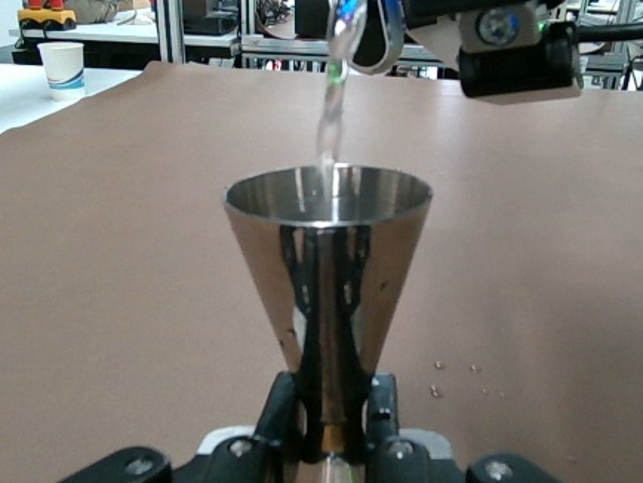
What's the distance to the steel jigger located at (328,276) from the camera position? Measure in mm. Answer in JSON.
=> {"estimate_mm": 111}
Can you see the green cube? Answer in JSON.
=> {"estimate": false}
